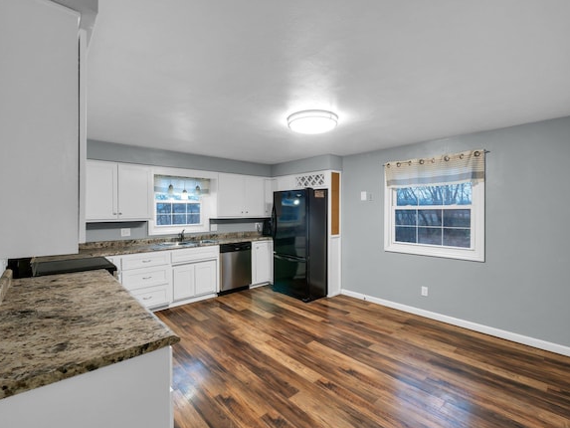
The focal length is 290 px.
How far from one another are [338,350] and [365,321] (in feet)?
2.87

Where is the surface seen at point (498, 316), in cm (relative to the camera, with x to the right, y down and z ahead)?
(231, 110, 306)

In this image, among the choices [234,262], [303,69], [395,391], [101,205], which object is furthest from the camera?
[234,262]

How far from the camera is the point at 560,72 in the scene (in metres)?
1.83

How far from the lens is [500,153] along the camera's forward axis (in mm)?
3042

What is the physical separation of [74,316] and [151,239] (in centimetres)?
325

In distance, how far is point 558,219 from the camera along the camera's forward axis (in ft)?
8.92

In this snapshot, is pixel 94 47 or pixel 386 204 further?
pixel 386 204

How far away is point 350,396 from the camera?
6.97ft

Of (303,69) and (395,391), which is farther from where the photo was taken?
(395,391)

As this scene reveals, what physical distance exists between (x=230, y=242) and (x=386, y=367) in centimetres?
295

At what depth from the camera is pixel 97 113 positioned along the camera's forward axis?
8.88ft

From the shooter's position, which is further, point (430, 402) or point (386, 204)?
point (386, 204)

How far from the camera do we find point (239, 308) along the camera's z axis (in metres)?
4.03

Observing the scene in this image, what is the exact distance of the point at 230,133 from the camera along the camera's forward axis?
336 cm

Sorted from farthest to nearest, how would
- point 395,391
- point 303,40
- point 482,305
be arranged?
point 482,305, point 395,391, point 303,40

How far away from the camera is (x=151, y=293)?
3.87 m

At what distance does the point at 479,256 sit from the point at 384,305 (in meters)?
1.43

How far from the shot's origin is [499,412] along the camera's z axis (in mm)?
1948

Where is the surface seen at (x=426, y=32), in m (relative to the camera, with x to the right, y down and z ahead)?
(0.71, -0.91, 1.43)

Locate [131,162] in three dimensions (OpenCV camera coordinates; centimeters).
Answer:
(-214, -72, 406)

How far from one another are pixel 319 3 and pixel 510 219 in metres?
2.99

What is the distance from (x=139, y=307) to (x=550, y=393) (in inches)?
116
